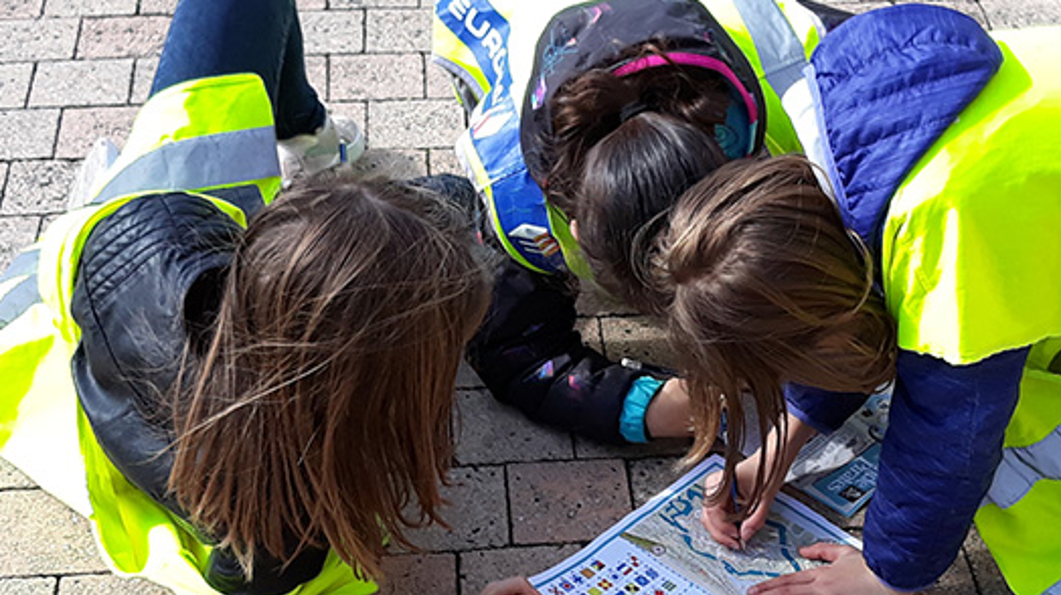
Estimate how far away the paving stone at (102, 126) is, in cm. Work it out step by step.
Edge pixels: (55, 156), (138, 110)
Physical size ≈ 20.1 cm
Size in the image = √((138 − 55)² + (156 − 110)²) = 95 px
Focal length ≈ 1420 px
Depth = focal length × physical size / size in the image = 1420 × 20.1 / 95 = 300.4 cm
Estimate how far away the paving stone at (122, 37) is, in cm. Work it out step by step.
Edge pixels: (78, 38), (164, 35)
Physical size ≈ 19.6 cm
Size in the image = √((164 − 78)² + (38 − 35)²) = 86 px
Depth = focal length × physical size / size in the image = 1420 × 19.6 / 86 = 323.6 cm
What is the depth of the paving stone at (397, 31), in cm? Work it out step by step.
Edge pixels: (365, 31), (429, 32)
Physical size ≈ 15.2 cm
Size in the image = √((429 − 365)² + (32 − 31)²) = 64 px
Depth = focal length × physical size / size in the image = 1420 × 15.2 / 64 = 337.2 cm
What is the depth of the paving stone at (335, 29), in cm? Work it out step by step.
Edge pixels: (302, 32), (362, 32)
Physical size ≈ 14.1 cm
Size in the image = 362 − 302 = 60 px
Depth = focal length × physical size / size in the image = 1420 × 14.1 / 60 = 333.7 cm
